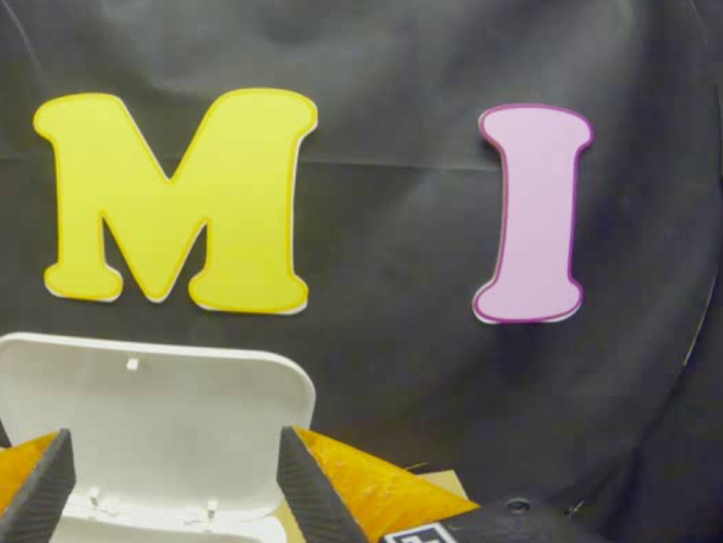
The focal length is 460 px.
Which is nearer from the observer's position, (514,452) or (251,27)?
(251,27)

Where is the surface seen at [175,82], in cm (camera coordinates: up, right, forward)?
(24.5, -19.4, 42.6)

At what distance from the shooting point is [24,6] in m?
0.350

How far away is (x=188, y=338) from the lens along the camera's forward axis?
496mm

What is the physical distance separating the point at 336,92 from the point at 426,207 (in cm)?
17.8

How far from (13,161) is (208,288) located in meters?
0.309

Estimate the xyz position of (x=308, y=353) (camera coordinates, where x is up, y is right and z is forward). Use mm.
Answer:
(-111, -60, 528)

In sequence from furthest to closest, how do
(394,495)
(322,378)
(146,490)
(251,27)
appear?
(322,378) > (251,27) > (146,490) > (394,495)

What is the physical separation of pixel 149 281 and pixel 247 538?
34.4 centimetres

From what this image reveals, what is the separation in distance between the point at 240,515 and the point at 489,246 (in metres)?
0.411

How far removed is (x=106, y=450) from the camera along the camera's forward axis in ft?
0.705

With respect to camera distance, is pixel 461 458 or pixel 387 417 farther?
pixel 461 458

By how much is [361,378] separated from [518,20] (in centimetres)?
56.1

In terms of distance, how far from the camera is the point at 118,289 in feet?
1.519

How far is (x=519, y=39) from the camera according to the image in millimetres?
484

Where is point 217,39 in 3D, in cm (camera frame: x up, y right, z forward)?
(30.4, -14.3, 42.8)

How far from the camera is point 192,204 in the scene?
1.500 ft

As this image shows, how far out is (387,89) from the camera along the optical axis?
1.570ft

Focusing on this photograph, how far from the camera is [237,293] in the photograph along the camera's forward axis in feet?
1.620

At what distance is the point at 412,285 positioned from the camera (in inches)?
20.74

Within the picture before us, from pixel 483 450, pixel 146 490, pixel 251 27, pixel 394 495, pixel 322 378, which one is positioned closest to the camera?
pixel 394 495

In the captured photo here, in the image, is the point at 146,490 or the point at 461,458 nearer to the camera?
the point at 146,490

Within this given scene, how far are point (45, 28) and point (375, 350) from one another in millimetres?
624
